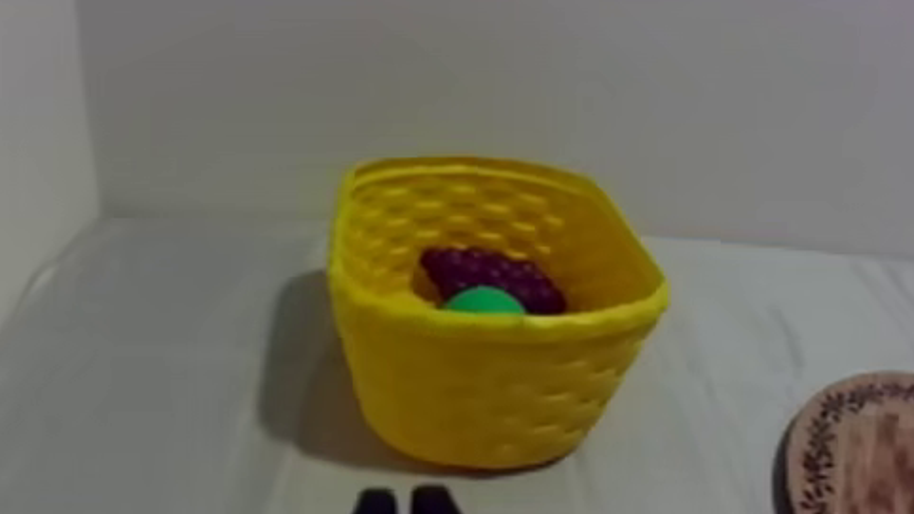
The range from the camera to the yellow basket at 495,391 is 37.0 centimetres.
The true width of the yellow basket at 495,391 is 17.0 centimetres.
